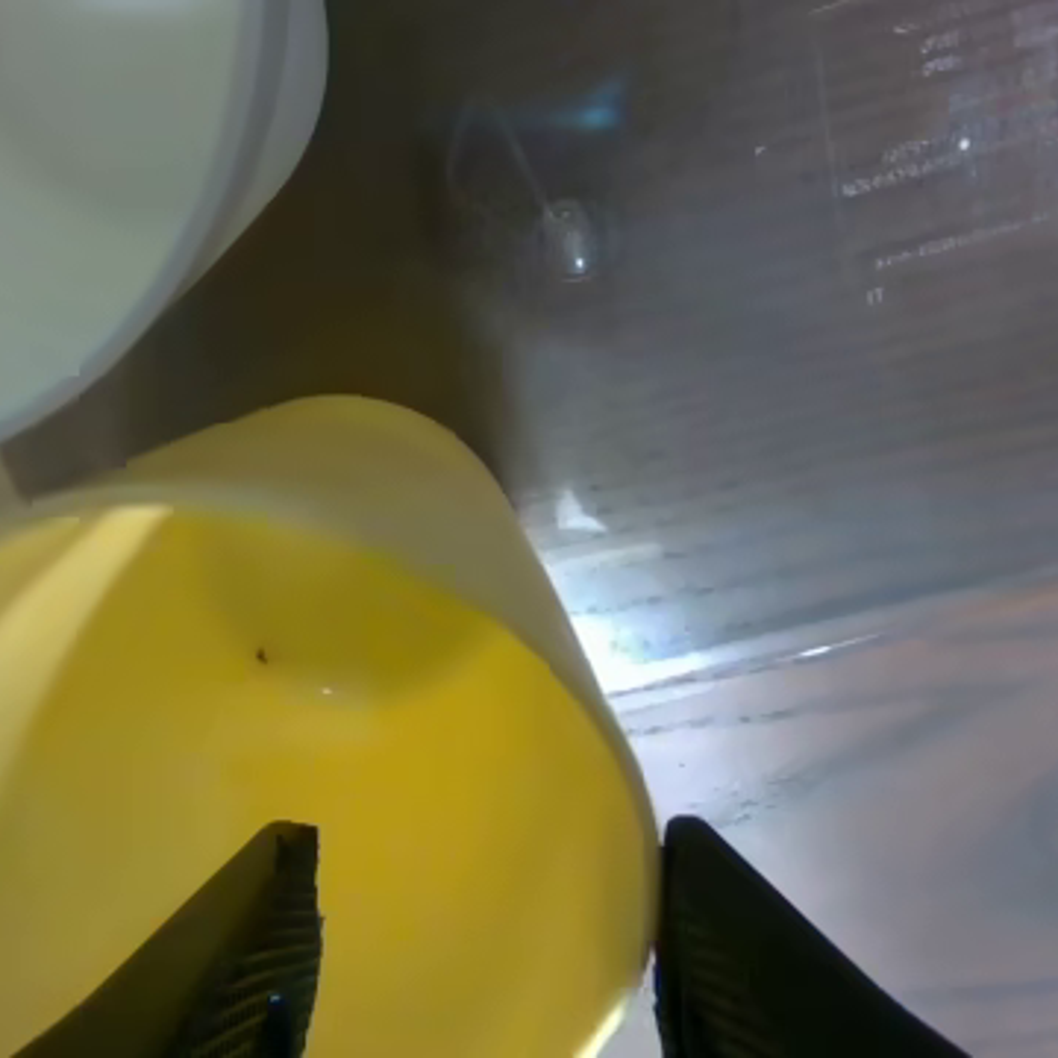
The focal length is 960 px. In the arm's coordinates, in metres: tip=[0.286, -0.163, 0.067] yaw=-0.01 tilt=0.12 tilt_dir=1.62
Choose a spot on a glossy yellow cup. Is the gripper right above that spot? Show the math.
Glossy yellow cup: at (192, 736)
Spot straight below the gripper: (461, 604)
Error right in the image ≈ -0.041 m
Error up in the image ≈ -0.014 m
Image right, in the arm's axes = (cos(yaw), sin(yaw)) = (cos(-0.01), sin(-0.01)) = (1.000, -0.010)
Image up, in the arm's axes = (-sin(yaw), cos(yaw)) = (0.010, 1.000)
Move = error right × image right + error up × image up = -0.041 × (1.000, -0.010) + (-0.014) × (0.010, 1.000) = (-0.041, -0.014) m
New position = tip + move = (0.286, -0.163) + (-0.041, -0.014) = (0.245, -0.177) m
Distance to move = √((-0.041)² + (-0.014)²) = 0.043 m
Lined up (within 0.02 m)? 0.043 ≥ 0.02, so no
